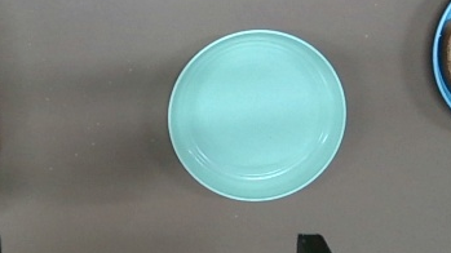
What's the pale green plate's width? about 7.8 inches
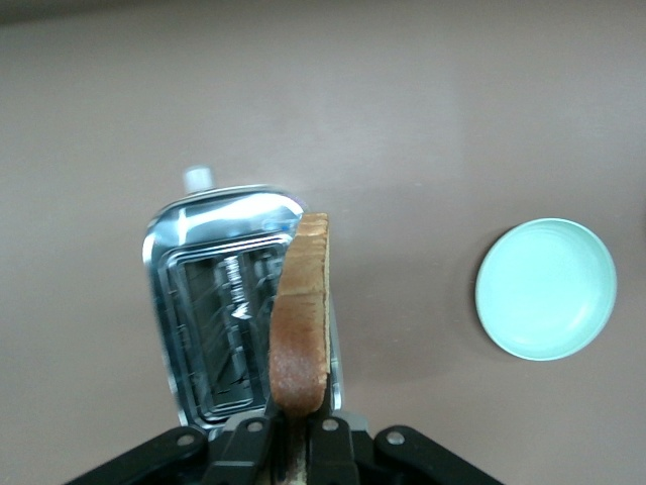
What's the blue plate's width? about 7.9 inches
